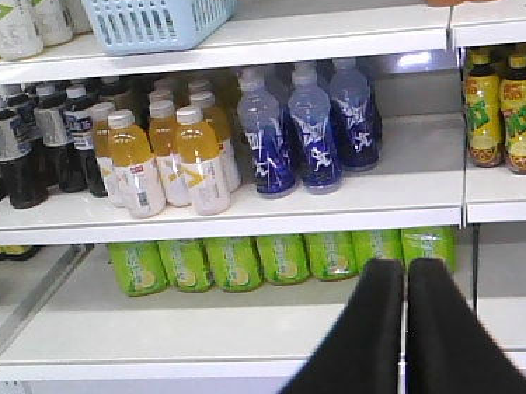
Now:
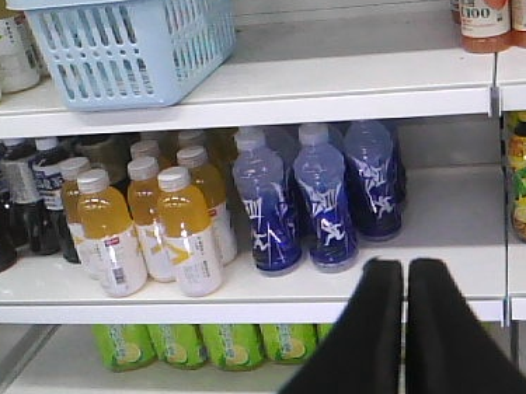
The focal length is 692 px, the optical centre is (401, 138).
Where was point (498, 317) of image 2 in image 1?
[457, 221]
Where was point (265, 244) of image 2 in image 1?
[265, 171]
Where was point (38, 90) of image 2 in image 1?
[71, 45]
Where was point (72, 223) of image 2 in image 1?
[100, 157]
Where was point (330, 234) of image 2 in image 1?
[319, 161]
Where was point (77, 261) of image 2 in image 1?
[103, 193]
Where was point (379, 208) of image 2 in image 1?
[359, 142]
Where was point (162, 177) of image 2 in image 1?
[179, 112]
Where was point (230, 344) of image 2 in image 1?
[233, 266]
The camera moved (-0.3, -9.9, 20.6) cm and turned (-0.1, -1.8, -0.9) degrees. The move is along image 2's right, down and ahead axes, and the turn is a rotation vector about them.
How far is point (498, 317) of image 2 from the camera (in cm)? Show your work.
Same point in image 1: (457, 221)
Lens distortion: small
Corrected for the turn = (457, 221) rotated by (0.1, 1.8, 0.9) degrees = (478, 221)
Disparity in y = 221 - 317 = -96 px
Pixels from centre = 221 - 138 = 83 px
Depth = (focal length · move down - pixels from centre · move ahead) / disparity = (692 · (-9.9) - 83 · 20.6) / (-96) = (-6850.8 - 1709.8) / (-96) = -8560.6 / (-96) = 89.2 cm
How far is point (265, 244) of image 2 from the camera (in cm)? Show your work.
Same point in image 1: (265, 171)
Lens distortion: small
Corrected for the turn = (265, 171) rotated by (0.1, 1.8, 0.9) degrees = (287, 168)
Disparity in y = 168 - 244 = -76 px
Pixels from centre = 168 - 138 = 30 px
Depth = (focal length · move down - pixels from centre · move ahead) / disparity = (692 · (-9.9) - 30 · 20.6) / (-76) = (-6850.8 - 618) / (-76) = -7468.8 / (-76) = 98.3 cm
